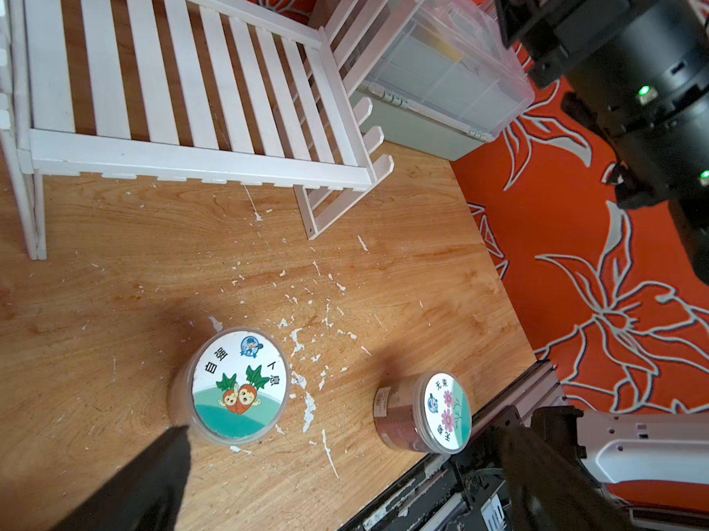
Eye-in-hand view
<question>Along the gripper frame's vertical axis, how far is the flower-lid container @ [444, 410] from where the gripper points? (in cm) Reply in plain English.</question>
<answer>In the gripper's frame, the vertical correction needed to align with the flower-lid container @ [444, 410] is 22.9 cm down.</answer>
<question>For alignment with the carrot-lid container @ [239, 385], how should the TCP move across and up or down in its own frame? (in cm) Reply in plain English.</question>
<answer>The alignment correction needed for the carrot-lid container @ [239, 385] in the gripper's own frame is 8.2 cm left and 11.4 cm down.</answer>
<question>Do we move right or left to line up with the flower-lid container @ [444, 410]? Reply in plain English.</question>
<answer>The flower-lid container @ [444, 410] lies to the gripper's right.</answer>
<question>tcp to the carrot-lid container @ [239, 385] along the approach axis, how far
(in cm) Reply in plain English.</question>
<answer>The forward offset of the carrot-lid container @ [239, 385] from the gripper's fingertips along the approach axis is 12.5 cm.</answer>
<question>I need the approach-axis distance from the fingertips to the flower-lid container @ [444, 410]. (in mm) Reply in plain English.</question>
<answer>Projected onto the approach axis, the distance from the fingertips to the flower-lid container @ [444, 410] comes to 197 mm.</answer>
